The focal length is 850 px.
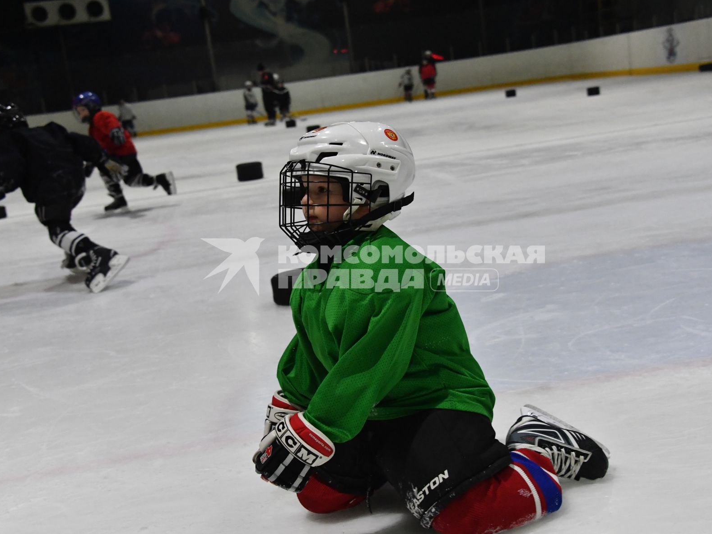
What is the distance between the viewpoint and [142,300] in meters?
3.66

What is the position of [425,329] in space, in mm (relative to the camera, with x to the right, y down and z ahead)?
(124, 111, 1508)

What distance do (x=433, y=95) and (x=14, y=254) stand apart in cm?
1433

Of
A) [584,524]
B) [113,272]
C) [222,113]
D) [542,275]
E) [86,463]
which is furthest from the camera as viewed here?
[222,113]

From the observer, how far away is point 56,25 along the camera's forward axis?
19.5 metres

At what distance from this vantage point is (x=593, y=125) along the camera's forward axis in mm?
8420

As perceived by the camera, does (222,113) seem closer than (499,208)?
No

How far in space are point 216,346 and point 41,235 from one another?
3665 millimetres

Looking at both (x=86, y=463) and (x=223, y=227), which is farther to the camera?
(x=223, y=227)

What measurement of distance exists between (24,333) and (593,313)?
2.17 meters

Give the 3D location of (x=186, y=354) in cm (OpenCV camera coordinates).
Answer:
(-55, 29, 279)

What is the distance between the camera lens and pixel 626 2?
60.2 ft

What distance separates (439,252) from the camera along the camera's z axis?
13.1 feet

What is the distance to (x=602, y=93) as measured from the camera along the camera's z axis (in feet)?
42.7

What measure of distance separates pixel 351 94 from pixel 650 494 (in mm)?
18577

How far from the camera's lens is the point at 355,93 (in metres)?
19.5

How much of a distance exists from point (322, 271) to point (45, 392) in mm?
1407

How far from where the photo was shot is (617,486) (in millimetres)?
1550

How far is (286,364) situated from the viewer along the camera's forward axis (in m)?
1.68

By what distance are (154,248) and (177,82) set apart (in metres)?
15.7

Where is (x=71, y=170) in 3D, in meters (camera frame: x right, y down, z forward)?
(-1.47, -0.50, 4.43)

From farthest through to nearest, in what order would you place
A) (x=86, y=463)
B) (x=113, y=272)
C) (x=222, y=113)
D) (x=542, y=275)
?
(x=222, y=113), (x=113, y=272), (x=542, y=275), (x=86, y=463)

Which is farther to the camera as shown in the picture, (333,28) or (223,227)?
(333,28)
